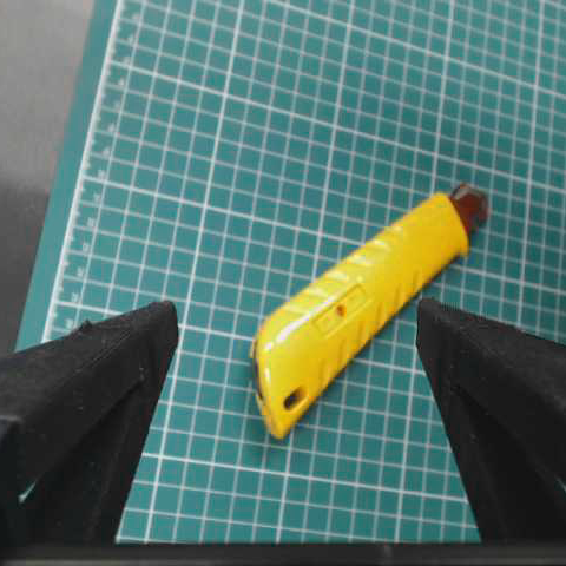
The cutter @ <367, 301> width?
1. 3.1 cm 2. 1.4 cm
1
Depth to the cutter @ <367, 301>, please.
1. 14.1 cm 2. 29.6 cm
2
